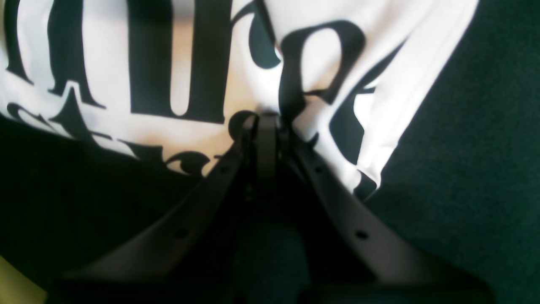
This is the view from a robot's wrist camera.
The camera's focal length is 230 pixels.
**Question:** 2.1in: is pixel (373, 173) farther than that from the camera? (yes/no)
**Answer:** Yes.

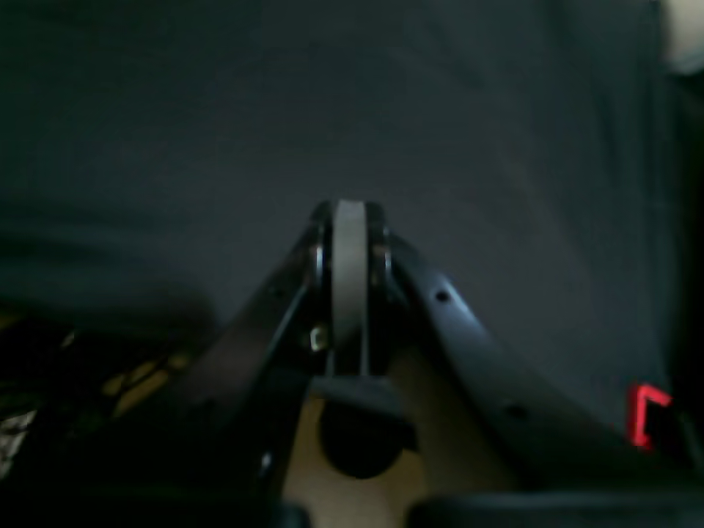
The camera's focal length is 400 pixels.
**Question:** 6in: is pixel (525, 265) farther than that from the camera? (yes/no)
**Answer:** Yes.

